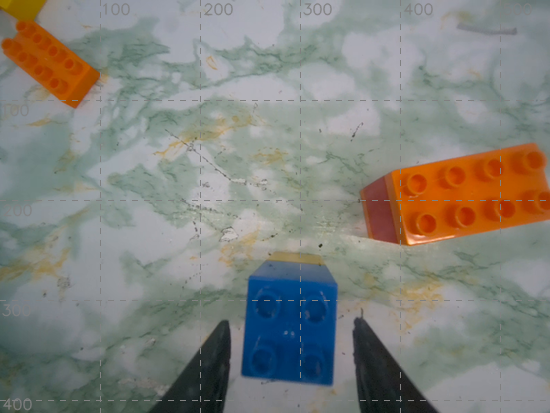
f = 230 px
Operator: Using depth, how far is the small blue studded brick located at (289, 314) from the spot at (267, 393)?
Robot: Roughly 10.7 cm.
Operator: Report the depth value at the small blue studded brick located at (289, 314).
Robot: The depth is 8.1 cm.
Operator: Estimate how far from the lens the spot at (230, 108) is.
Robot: About 17.1 cm.
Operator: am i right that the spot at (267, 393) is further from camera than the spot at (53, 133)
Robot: No.
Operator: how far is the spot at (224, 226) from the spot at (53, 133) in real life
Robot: It comes to 14.9 cm.
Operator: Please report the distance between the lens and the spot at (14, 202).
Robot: Around 17.9 cm.
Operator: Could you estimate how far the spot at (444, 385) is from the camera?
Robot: It's about 14.4 cm away.
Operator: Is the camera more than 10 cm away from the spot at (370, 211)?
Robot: Yes.
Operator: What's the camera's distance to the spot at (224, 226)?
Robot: That's 16.4 cm.
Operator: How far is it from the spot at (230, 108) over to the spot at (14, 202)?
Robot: Best guess: 17.3 cm.
